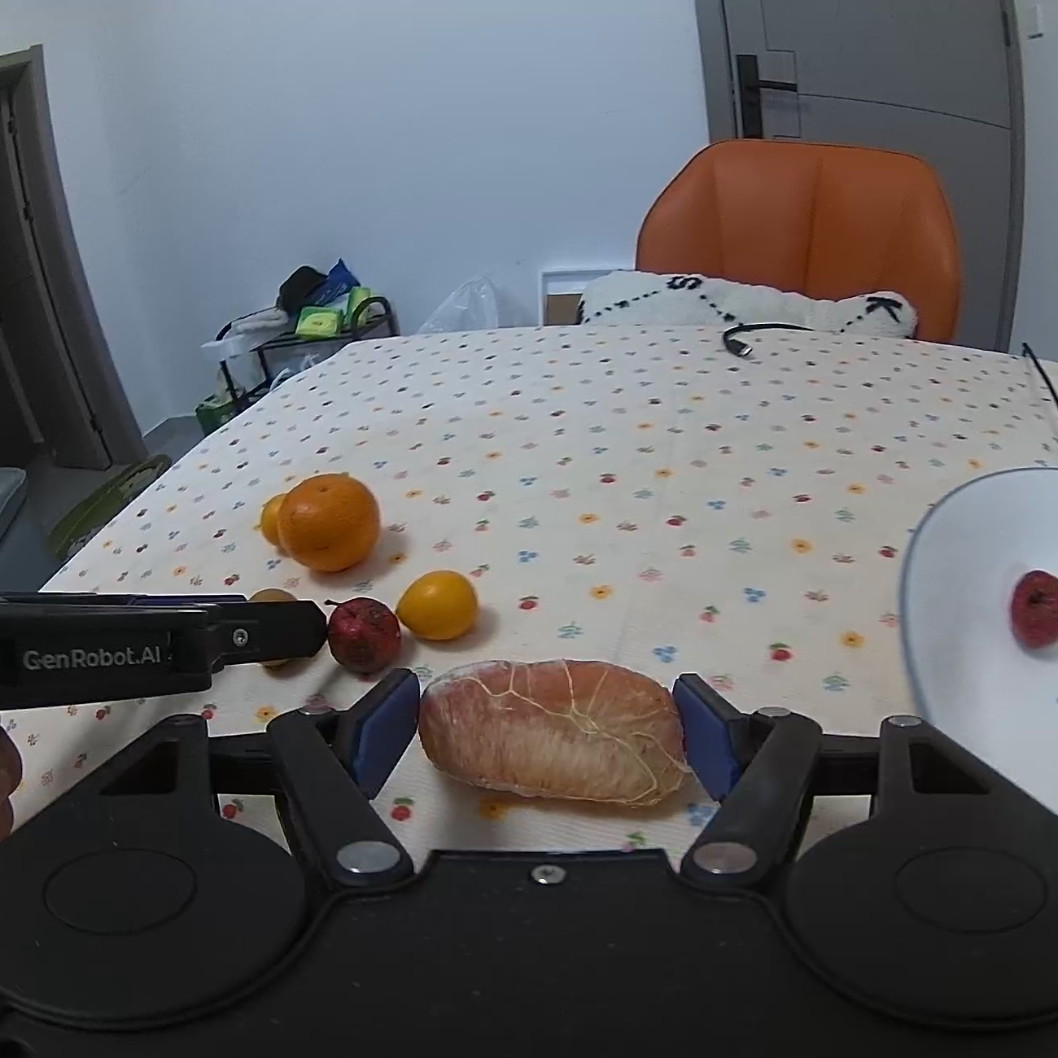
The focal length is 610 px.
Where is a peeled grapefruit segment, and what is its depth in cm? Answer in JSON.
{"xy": [556, 733], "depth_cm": 12.5}
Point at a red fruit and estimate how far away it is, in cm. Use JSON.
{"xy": [1042, 607], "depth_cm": 14.6}
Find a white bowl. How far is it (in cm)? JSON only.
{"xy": [963, 652], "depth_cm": 15.1}
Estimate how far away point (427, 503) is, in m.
0.284
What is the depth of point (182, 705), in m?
0.193
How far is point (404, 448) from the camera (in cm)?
33.5
